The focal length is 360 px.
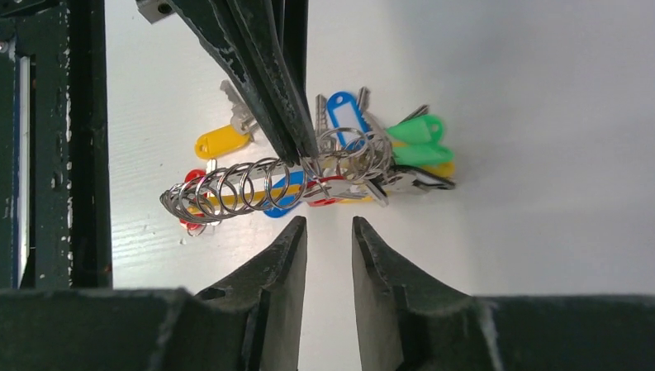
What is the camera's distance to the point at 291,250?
0.107m

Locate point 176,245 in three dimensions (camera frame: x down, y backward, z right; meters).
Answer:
(0.049, -0.290, -0.123)

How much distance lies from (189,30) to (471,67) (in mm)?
238

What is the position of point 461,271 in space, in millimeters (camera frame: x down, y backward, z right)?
(57, -235, 89)

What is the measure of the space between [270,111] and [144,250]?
0.767 feet

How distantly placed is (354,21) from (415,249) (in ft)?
0.583

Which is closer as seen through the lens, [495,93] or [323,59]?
[495,93]

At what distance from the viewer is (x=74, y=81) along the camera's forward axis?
33.9 cm

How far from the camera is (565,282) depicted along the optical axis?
8.62 inches

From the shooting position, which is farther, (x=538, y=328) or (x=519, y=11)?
(x=519, y=11)

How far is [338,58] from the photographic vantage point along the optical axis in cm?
27.4

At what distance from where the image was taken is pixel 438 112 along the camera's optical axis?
0.822 feet

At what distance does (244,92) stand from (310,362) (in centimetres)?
20.6

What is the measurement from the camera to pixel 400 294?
7.5 centimetres

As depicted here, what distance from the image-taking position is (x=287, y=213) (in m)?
0.269

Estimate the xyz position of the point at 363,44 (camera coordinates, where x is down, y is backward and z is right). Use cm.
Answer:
(-10.8, -27.0, 2.7)

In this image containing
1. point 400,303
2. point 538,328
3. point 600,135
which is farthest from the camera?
point 600,135

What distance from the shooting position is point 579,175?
0.224 metres

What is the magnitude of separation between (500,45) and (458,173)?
0.095 m

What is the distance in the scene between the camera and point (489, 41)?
0.812ft

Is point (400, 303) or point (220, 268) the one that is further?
point (220, 268)

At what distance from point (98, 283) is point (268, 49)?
309 mm

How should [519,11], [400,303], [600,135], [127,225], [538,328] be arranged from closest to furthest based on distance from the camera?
1. [538,328]
2. [400,303]
3. [600,135]
4. [519,11]
5. [127,225]
